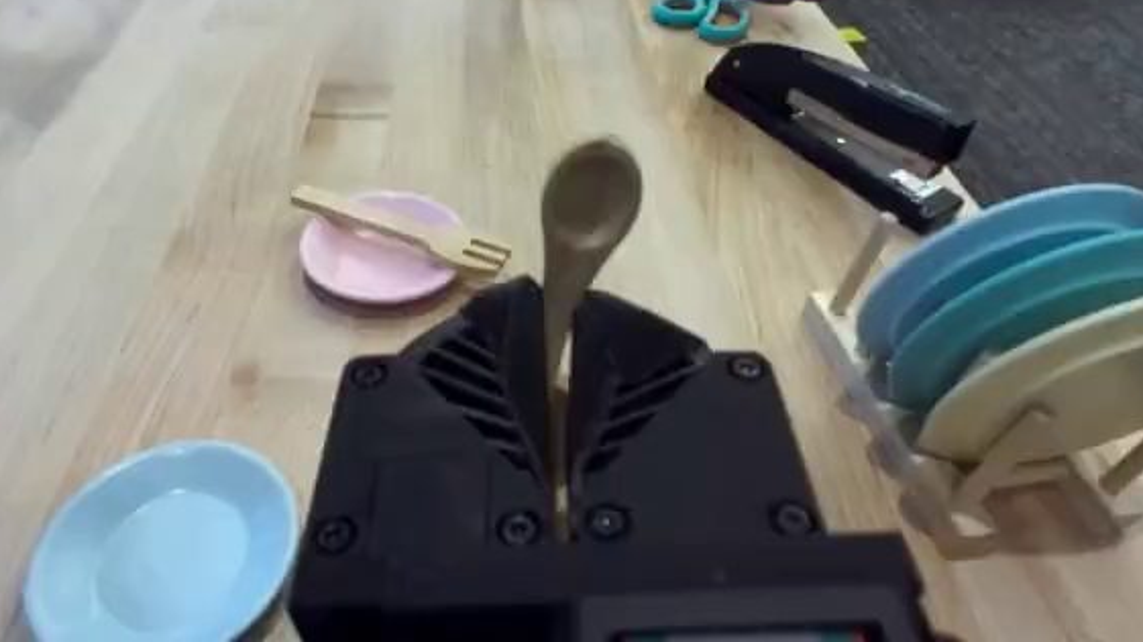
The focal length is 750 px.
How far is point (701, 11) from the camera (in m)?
0.599
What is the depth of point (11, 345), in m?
0.301
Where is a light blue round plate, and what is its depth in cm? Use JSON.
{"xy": [1066, 215], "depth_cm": 25.1}
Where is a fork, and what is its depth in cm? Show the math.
Position in the image: (469, 251)
Endpoints: (294, 193), (503, 263)
Apparent size = √((503 - 294)² + (263 - 193)²) = 220 px
True size ≈ 11.0 cm
Depth = focal length · true size / apparent size = 750 · 11.0 / 220 = 37.5 cm
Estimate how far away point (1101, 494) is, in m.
0.288
